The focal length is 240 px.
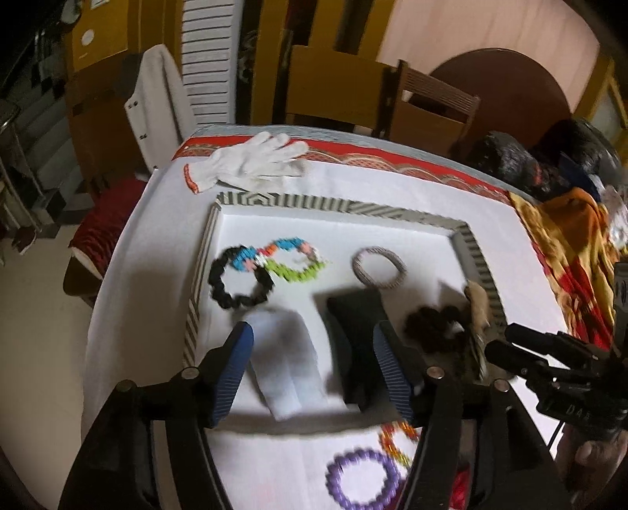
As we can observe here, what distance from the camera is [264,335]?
0.169m

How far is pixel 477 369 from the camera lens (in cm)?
18.3

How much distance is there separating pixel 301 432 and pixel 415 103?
1.180m

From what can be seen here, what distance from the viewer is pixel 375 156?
410 mm

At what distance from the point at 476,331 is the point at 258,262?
0.236 meters

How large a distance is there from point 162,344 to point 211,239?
0.368 feet

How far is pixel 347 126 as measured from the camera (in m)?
0.849

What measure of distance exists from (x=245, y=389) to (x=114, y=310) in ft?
0.526

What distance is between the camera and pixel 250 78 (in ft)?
2.407

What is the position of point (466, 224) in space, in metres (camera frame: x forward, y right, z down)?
(0.294, 0.218, -0.056)

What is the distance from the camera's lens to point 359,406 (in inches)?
6.40

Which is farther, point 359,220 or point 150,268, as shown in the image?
point 359,220

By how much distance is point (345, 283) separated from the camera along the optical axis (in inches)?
9.73

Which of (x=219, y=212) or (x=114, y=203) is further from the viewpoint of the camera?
(x=114, y=203)

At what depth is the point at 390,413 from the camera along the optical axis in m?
0.165

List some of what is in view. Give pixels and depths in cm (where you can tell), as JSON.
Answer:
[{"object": "grey bangle", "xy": [378, 268]}, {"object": "multicolour bracelet", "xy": [293, 260]}, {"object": "purple bracelet", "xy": [363, 481]}, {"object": "striped-rim tray", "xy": [345, 206], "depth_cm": 27.0}, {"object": "black beaded bracelet", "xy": [240, 283]}, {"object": "white sock", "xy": [288, 361], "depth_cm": 16.4}]

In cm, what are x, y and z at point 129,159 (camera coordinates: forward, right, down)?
(60.9, -65.6, -36.8)

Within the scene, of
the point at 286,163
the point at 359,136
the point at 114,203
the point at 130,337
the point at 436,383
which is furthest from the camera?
the point at 114,203
